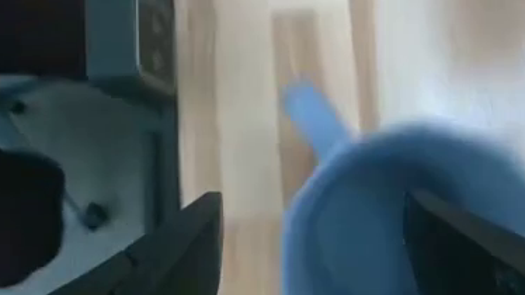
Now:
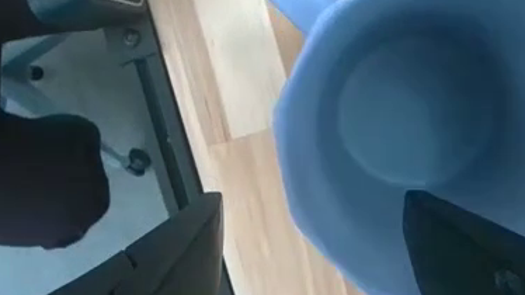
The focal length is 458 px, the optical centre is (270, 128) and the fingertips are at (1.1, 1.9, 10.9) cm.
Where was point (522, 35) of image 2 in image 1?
[476, 191]
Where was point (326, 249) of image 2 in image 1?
out of view
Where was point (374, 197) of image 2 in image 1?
out of view
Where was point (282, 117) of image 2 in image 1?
[290, 224]
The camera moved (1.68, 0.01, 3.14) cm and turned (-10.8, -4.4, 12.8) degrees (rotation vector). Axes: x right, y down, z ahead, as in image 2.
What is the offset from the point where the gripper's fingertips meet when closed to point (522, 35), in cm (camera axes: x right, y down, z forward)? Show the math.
Match in image 1: (476, 191)
Lens distortion: small
Without the rotation = (476, 191) rotated by (10.8, 4.4, -12.8) degrees = (520, 53)
Disparity in y = 53 - 35 = 18 px
Pixels from centre = 53 - 128 = -75 px
Depth = (focal length * move down - pixels from centre * move ahead) / disparity = (458 * 0.01 - (-75) * 3.14) / 18 = (4.58 - (-235.5)) / 18 = 240.08 / 18 = 13.3 cm
Right of the camera = (x - centre x) * depth / focal length = (522 - 270) * 13.3 / 458 = 7.3 cm
Down from the camera = (y - centre y) * depth / focal length = (35 - 128) * 13.3 / 458 = -2.7 cm
Offset = (right, down, depth) - fingertips = (7.3, -2.7, 13.3) - (1.1, 1.9, 10.9) = (6.2, -4.6, 2.4) cm
Between the fingers? no
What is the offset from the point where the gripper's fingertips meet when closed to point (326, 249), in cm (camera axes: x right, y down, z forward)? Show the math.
Match in image 1: out of view, so can't triangulate
Estimated depth ≈ 11.2 cm
Right of the camera = (x - centre x) * depth / focal length = (326 - 270) * 11.2 / 458 = 1.4 cm
Down from the camera = (y - centre y) * depth / focal length = (249 - 128) * 11.2 / 458 = 3.0 cm
Offset = (right, down, depth) - fingertips = (1.4, 3.0, 11.2) - (1.1, 1.9, 10.9) = (0.3, 1.1, 0.3) cm
Between the fingers? maybe
